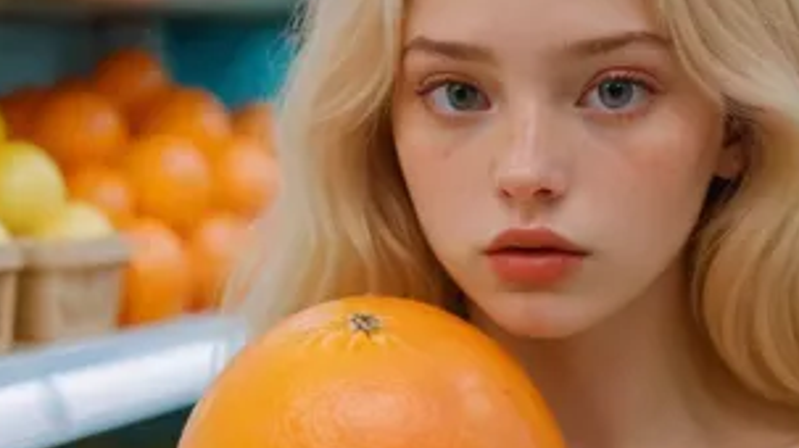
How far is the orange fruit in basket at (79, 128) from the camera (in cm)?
272.5
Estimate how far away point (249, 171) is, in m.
2.930
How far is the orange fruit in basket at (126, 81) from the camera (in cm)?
304.5
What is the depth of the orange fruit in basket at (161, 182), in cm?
274.4
